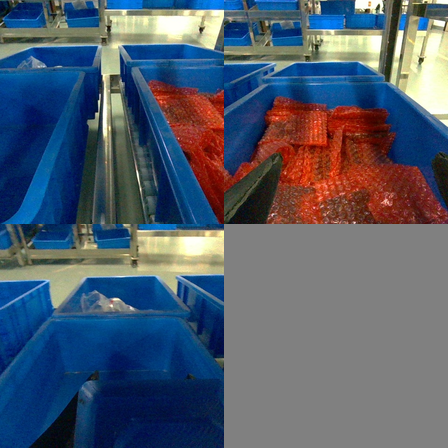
Operator: What's the distance from my viewpoint to pixel (136, 377)?
A. 217 millimetres B. 488 millimetres C. 325 millimetres D. 732 millimetres
Robot: B.
Operator: Which of these two is further from the camera: pixel (1, 403), pixel (31, 298)?
A. pixel (1, 403) B. pixel (31, 298)
Robot: B.
Operator: How far off is pixel (173, 313) from whoever took this picture?
A. 453 millimetres B. 663 millimetres
Robot: A.
Operator: Which is closer to where the photo was taken from, pixel (61, 415) or pixel (11, 338)?
A. pixel (11, 338) B. pixel (61, 415)
Robot: B.
Operator: what depth is pixel (35, 308) at
A. 3285 millimetres B. 763 millimetres C. 2019 millimetres D. 1241 millimetres
Robot: B.
Operator: how far between pixel (11, 338) and pixel (61, 415)
A. 287 millimetres B. 140 millimetres C. 589 millimetres D. 1209 millimetres
Robot: C.
Operator: Checking: how far is pixel (31, 298) from pixel (173, 313)?
A. 536 millimetres B. 1055 millimetres C. 2077 millimetres
Robot: A.
